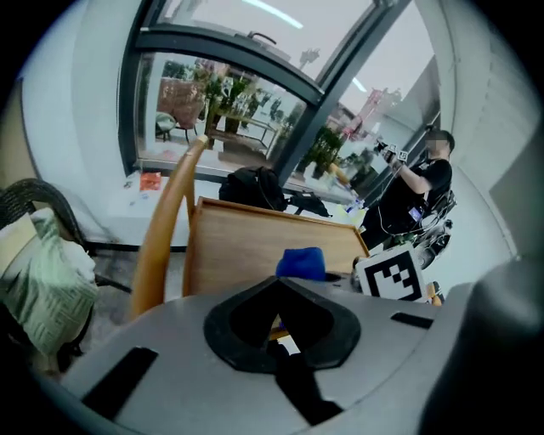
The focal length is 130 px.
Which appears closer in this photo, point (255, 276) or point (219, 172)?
point (255, 276)

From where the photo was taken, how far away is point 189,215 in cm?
24.9

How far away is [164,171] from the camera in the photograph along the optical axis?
0.56 metres

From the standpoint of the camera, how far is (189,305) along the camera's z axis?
0.184 ft

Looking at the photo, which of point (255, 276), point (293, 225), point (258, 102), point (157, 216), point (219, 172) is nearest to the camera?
point (157, 216)

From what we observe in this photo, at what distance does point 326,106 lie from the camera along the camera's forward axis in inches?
20.03

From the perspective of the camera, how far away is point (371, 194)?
5.421ft

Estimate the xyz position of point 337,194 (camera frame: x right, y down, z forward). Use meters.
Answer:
(0.707, -0.228, 1.378)

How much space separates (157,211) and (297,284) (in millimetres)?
145

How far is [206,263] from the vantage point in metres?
0.21

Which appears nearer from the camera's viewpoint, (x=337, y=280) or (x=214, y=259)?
(x=337, y=280)

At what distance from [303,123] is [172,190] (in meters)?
0.73

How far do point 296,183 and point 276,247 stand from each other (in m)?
0.88

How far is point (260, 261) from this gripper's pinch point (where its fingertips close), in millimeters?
174

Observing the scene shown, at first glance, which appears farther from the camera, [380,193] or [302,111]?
[380,193]

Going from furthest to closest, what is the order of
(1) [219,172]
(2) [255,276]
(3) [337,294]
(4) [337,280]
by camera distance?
(1) [219,172], (2) [255,276], (4) [337,280], (3) [337,294]

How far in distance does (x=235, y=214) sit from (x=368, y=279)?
0.29m

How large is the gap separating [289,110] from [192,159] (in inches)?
28.21

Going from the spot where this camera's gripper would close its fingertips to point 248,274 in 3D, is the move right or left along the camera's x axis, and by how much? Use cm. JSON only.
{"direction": "left", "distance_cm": 6.1}

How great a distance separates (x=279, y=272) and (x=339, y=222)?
1.10 metres

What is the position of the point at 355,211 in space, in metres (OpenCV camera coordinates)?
(0.892, -0.042, 1.287)

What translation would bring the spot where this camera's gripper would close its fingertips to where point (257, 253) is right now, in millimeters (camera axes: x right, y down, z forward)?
(-48, 33, 168)

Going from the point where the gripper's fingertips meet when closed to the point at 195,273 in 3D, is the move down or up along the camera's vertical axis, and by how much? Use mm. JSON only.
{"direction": "down", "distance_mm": 50}

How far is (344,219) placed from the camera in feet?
3.98

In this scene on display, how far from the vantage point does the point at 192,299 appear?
2.45 inches

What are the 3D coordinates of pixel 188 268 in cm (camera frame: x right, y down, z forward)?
(-14.6, 9.0, 18.3)

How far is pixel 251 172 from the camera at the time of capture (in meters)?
0.65
